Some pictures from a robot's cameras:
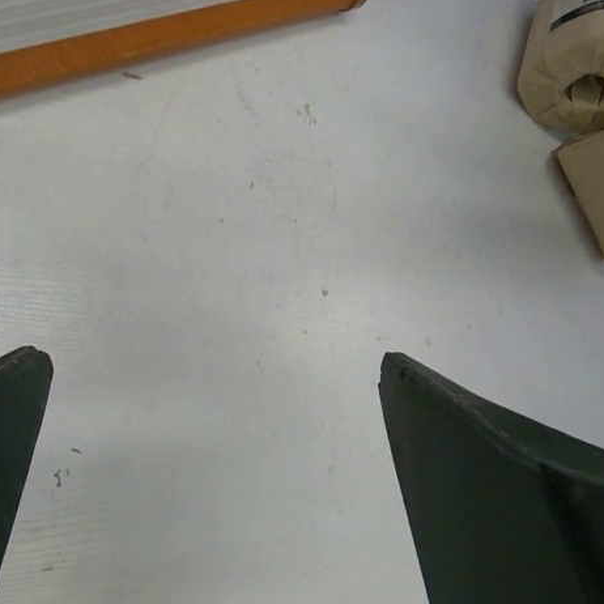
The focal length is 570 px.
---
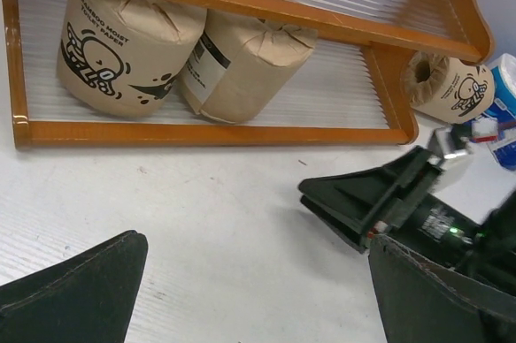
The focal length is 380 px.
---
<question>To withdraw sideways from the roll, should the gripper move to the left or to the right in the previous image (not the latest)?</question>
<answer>Left.</answer>
